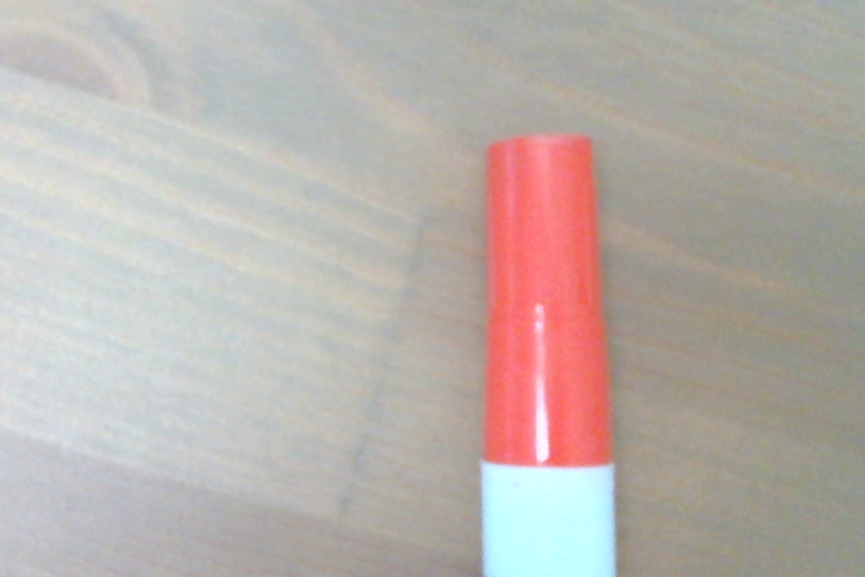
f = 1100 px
Query: Whats the length of the red cap
Roughly is fine.
Result: 0.04 m
Query: How far back from the lens is the red cap? Roughly is fine.
Result: 0.13 m
